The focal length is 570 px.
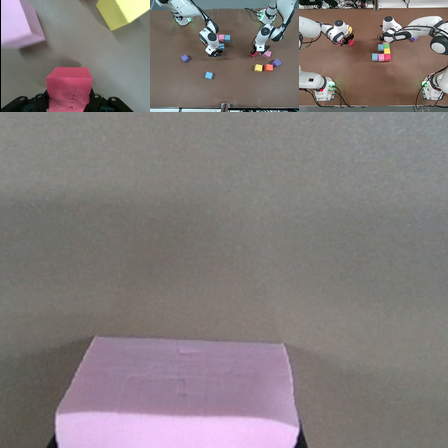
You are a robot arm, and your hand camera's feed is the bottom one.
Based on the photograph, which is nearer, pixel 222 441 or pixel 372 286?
pixel 222 441

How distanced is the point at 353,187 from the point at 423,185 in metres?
0.02

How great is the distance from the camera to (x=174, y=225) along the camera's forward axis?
18.0 cm

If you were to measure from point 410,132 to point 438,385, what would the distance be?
0.280 ft

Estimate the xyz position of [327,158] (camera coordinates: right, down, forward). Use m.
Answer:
(0.033, -0.039, 0.177)

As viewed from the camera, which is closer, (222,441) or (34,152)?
(222,441)

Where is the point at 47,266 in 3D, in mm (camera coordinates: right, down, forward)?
(-57, -5, 182)

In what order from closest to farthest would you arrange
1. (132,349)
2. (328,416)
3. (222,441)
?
1. (222,441)
2. (132,349)
3. (328,416)

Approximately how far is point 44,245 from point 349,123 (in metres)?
0.10

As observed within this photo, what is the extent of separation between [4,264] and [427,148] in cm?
14.1

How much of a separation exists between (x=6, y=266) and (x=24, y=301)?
0.01 metres

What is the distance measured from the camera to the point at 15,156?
0.572ft

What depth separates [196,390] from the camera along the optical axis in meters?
0.14

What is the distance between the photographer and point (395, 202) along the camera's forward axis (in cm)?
18.0

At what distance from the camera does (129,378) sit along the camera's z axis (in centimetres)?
14.9

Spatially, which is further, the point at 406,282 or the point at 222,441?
the point at 406,282

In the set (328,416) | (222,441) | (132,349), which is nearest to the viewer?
(222,441)

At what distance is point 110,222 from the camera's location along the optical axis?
0.588ft

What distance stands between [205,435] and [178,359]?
4.0 cm

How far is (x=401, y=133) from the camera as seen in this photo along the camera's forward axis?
17.6 cm

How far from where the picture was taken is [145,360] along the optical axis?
16.3 cm

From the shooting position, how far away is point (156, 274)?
0.18 meters

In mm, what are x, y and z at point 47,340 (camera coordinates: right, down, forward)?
(-58, 20, 186)
